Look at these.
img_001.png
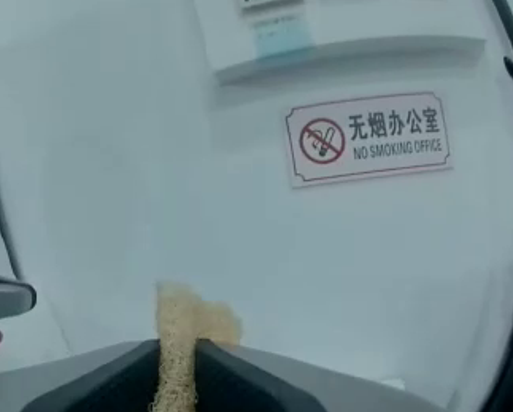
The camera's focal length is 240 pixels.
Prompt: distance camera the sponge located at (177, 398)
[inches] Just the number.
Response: 3.5

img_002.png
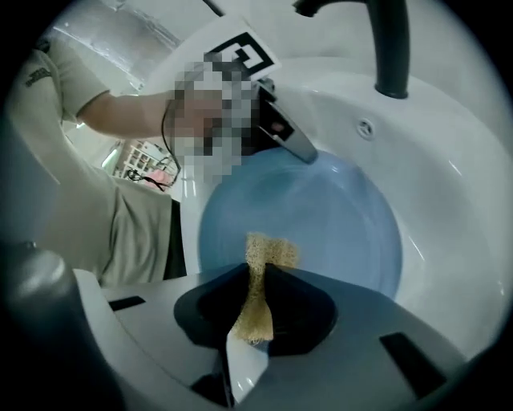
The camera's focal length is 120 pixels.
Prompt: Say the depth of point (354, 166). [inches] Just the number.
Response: 6.4

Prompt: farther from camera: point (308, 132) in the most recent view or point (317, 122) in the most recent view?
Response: point (308, 132) in the most recent view

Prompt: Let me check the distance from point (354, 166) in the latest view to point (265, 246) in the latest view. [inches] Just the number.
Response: 7.4

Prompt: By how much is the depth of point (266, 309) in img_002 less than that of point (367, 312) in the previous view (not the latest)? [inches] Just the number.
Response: 10.6

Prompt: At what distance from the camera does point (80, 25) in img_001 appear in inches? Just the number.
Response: 12.8

